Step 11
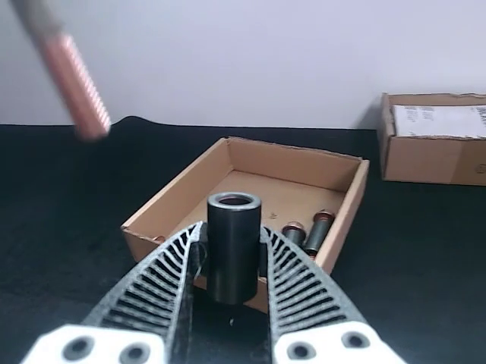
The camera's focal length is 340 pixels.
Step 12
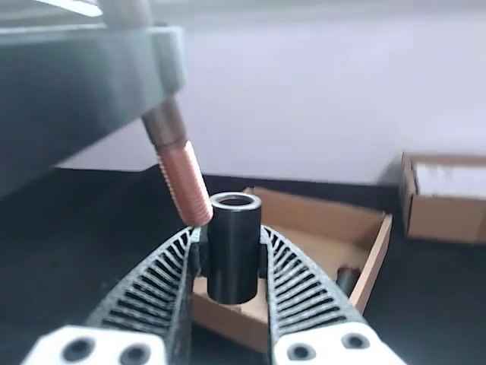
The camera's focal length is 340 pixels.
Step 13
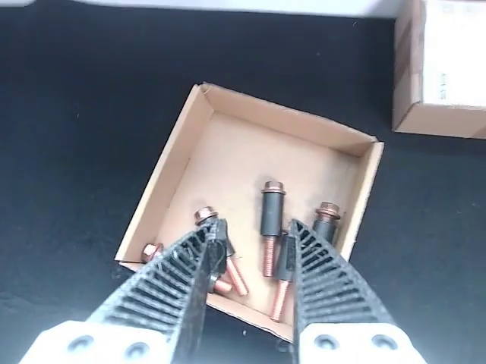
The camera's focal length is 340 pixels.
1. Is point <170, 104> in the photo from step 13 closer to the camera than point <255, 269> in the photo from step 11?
no
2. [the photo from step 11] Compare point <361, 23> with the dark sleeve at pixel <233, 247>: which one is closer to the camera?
dark sleeve at pixel <233, 247>
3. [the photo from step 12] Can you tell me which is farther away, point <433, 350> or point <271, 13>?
point <271, 13>
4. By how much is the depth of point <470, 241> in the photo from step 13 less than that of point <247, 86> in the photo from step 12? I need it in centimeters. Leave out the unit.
18.1
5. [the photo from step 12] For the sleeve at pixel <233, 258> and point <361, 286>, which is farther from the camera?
point <361, 286>
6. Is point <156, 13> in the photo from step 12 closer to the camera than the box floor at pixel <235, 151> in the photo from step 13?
no
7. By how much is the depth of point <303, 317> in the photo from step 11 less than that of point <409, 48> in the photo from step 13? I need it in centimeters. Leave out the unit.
18.7
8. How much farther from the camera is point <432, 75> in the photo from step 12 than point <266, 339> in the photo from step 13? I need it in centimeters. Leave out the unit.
11.1
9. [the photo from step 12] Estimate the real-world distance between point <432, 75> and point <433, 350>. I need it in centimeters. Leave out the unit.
28.4
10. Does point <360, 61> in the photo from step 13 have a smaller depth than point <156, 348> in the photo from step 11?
no
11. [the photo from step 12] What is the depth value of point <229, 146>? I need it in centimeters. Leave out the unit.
49.8
